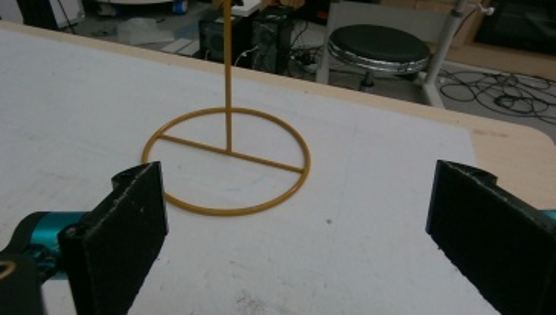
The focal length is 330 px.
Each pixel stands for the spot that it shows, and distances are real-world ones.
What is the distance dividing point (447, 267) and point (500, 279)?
0.615 ft

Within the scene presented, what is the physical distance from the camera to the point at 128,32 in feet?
6.982

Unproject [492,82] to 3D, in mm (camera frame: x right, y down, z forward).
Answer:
(1301, -453, 2068)

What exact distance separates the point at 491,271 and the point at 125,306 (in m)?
0.084

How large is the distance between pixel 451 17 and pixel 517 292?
1.860m

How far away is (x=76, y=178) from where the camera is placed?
275 millimetres

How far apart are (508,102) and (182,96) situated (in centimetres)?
204.0

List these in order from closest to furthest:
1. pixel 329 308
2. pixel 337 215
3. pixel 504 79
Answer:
pixel 329 308, pixel 337 215, pixel 504 79

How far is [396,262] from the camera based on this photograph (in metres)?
0.240

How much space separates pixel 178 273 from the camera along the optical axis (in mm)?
216

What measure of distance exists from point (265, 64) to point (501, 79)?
1.502m

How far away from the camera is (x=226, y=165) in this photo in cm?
30.6

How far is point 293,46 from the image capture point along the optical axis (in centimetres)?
220.9

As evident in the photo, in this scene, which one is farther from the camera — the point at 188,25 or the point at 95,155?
the point at 188,25

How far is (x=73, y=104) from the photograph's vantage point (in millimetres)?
365

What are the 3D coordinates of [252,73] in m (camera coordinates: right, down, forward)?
(-0.038, -0.120, 0.475)

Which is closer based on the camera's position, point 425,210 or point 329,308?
point 329,308

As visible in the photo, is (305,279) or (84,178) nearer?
(305,279)

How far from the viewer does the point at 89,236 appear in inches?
2.34

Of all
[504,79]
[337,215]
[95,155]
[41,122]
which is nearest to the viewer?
[337,215]

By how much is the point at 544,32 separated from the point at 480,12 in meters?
0.390

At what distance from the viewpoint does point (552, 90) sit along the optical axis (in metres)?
2.058

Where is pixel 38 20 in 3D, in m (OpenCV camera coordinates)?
(-0.815, -0.468, 1.085)
